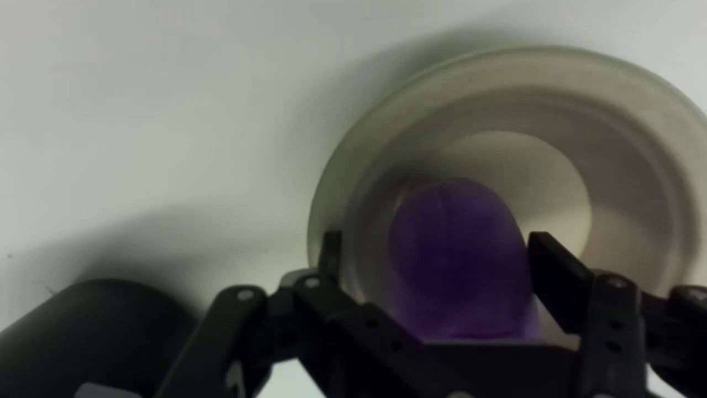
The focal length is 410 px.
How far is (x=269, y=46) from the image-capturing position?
172 mm

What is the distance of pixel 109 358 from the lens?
166 millimetres

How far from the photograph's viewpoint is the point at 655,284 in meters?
0.161

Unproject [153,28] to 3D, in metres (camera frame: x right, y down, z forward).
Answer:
(-0.086, -0.074, 0.173)

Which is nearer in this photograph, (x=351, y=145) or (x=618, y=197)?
(x=351, y=145)

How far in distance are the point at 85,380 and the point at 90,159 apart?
103 millimetres

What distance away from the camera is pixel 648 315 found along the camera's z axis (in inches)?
4.41

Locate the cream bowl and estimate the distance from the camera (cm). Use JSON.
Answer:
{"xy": [541, 66], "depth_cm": 13.6}

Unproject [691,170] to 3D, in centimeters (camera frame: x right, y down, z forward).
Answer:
(11.7, -1.1, 14.2)

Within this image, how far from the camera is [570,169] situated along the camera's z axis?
17.8 cm

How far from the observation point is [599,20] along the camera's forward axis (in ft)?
0.521

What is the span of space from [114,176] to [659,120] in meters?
0.232

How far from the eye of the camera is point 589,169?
0.569 feet

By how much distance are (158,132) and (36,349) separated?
0.101 metres

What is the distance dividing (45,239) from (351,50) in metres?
0.191

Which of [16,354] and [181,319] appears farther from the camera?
[181,319]

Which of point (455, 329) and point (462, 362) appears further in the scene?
point (455, 329)

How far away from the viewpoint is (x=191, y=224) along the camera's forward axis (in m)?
0.207
